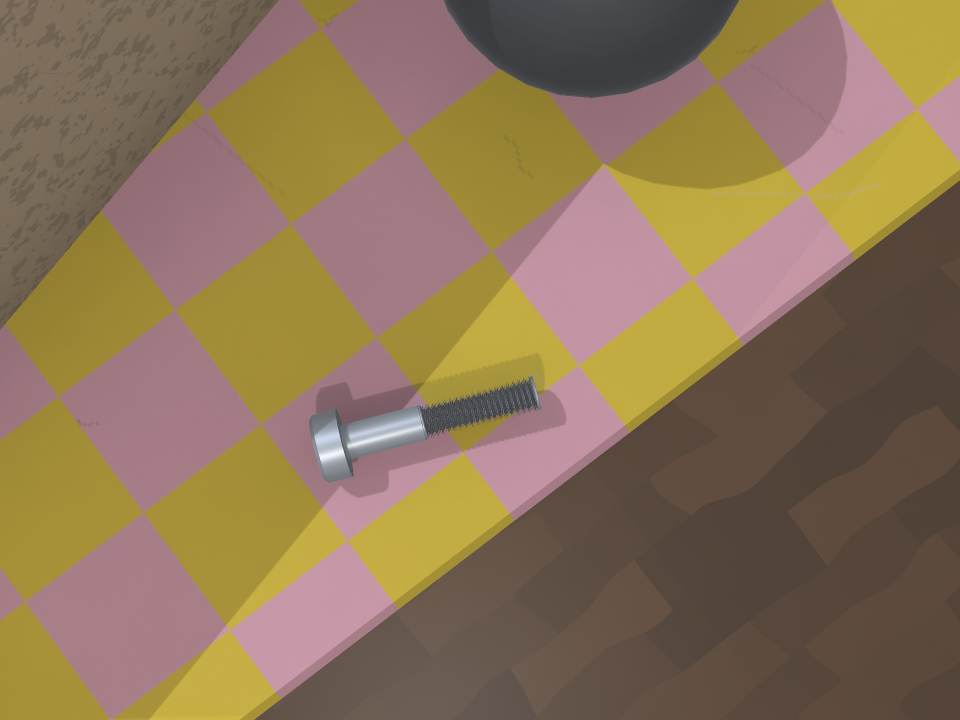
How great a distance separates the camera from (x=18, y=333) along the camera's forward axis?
32.0 centimetres

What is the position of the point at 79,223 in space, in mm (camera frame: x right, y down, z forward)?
(-89, -30, 316)

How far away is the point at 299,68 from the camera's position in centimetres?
32.5

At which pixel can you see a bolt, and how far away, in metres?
(408, 426), 0.307 metres

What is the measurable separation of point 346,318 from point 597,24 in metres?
0.090

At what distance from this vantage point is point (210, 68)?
0.319 metres

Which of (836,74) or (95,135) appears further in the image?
(836,74)

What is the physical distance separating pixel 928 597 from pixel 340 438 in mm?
734

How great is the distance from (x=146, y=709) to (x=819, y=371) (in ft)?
2.347

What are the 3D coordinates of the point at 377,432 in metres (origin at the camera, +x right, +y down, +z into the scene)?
(-0.022, 0.016, 0.307)

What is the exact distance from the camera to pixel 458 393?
0.319 meters

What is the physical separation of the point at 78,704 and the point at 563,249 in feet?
0.481

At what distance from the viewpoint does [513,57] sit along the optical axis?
28.5 cm

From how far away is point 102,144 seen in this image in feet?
0.973

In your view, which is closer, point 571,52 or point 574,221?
point 571,52

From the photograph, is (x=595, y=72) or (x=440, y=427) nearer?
(x=595, y=72)

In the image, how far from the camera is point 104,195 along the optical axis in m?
0.318

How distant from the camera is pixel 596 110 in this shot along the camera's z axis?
32.4 centimetres
